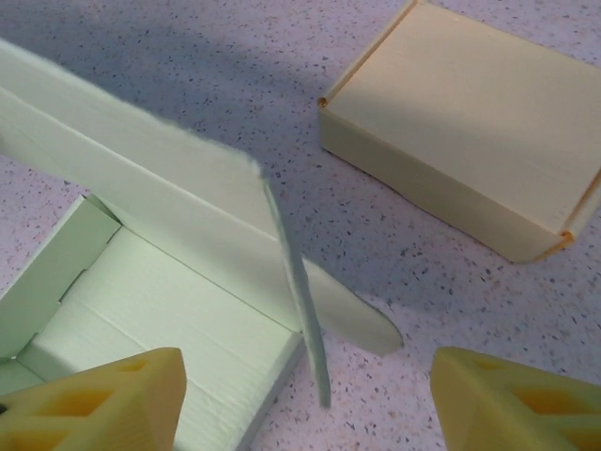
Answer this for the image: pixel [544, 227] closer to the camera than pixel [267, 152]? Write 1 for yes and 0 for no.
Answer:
1
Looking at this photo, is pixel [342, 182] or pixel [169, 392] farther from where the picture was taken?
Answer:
Pixel [342, 182].
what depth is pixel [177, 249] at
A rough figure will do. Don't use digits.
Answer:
One hundred ninety-eight millimetres.
